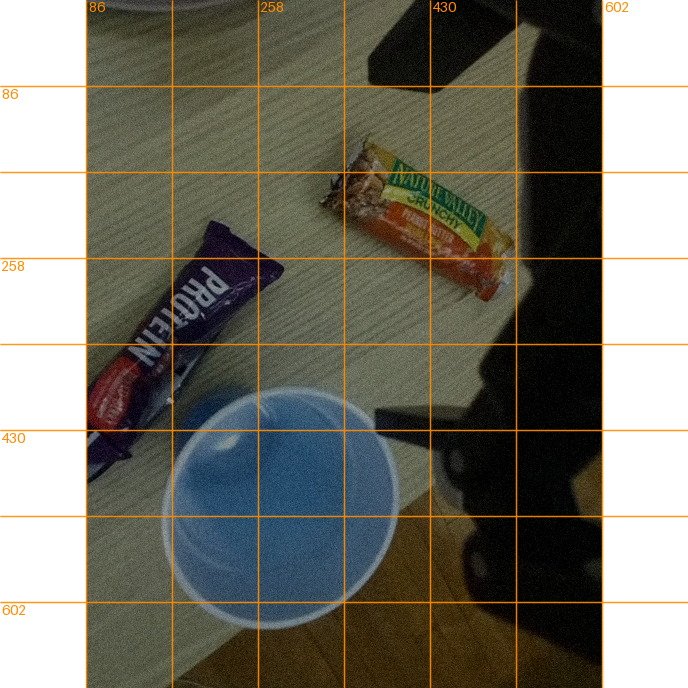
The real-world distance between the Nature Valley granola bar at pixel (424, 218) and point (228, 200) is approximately 0.11 m.
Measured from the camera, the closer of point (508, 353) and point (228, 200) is point (508, 353).
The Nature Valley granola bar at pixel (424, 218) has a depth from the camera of 0.33 m.
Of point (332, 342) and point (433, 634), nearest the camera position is point (332, 342).
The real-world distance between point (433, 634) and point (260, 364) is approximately 1.18 m.
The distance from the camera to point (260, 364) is 0.33 m.
